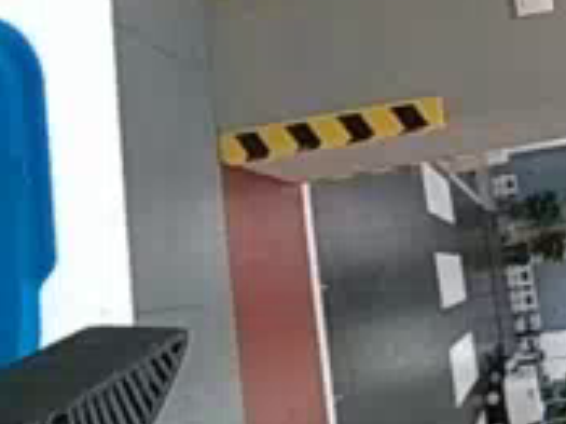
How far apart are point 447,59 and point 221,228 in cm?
96.0

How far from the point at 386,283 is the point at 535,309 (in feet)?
21.313

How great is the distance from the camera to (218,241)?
2477 mm

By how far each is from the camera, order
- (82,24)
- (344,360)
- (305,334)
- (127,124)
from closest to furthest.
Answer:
(82,24) < (127,124) < (305,334) < (344,360)

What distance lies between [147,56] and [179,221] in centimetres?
50.7

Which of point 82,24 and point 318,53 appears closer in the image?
point 82,24

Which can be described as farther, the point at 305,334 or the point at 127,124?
the point at 305,334

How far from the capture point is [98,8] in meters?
0.577

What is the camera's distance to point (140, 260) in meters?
2.022

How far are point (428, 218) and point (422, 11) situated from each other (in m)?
4.637

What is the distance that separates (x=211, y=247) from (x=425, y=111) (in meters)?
0.832

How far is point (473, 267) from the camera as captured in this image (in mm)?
9510

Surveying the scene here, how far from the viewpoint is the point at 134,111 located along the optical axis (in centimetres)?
210.1

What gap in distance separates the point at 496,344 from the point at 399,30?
9.060 metres

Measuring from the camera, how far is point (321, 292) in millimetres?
3449

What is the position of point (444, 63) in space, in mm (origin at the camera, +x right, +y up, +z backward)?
(540, 499, -2282)

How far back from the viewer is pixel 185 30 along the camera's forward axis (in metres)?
2.472

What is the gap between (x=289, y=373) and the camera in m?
2.965

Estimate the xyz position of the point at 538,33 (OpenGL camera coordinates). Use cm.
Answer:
(83.6, 58.5, -217.1)

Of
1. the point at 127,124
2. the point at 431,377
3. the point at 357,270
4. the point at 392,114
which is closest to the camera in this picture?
the point at 127,124

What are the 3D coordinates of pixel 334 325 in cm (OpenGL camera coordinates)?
(26.8, -55.3, -353.8)

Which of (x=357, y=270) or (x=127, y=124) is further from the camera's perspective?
(x=357, y=270)

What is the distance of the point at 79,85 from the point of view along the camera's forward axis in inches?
21.16
